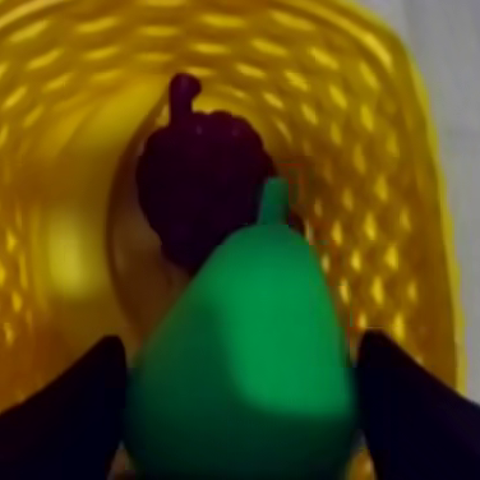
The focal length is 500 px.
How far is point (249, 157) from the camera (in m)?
0.20
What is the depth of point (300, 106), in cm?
22.7
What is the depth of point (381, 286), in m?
0.20
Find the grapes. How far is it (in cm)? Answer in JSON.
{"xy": [202, 172], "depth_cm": 19.8}
